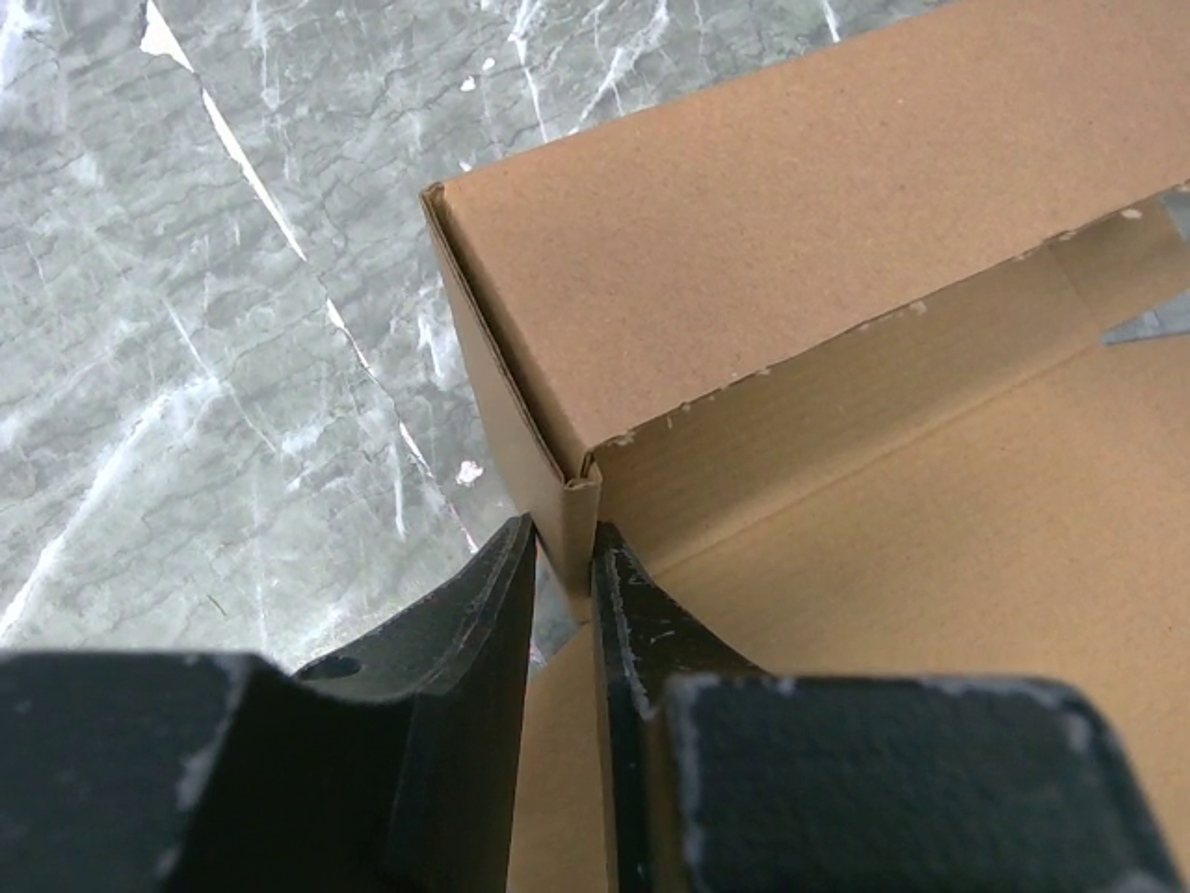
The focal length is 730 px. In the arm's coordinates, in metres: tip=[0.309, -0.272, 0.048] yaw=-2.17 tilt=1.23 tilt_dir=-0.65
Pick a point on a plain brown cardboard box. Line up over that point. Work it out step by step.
Plain brown cardboard box: pixel (783, 315)
Spot straight below the gripper: (563, 537)
Offset right in the image: about 0.024 m
Offset up in the image: about 0.016 m
Image right, in the arm's axes = (cos(yaw), sin(yaw)) = (cos(-2.17), sin(-2.17)) = (-0.564, -0.826)
Image up, in the arm's axes = (-sin(yaw), cos(yaw)) = (0.826, -0.564)
Move = offset right * image right + offset up * image up = 0.024 * (-0.564, -0.826) + 0.016 * (0.826, -0.564) = (0.000, -0.029) m
Goal = tip + move = (0.309, -0.272) + (0.000, -0.029) = (0.309, -0.301) m
Distance to move = sqrt(0.000^2 + (-0.029)^2) = 0.029 m
Lined up already (within 0.02 m)? 0.029 >= 0.02, so no
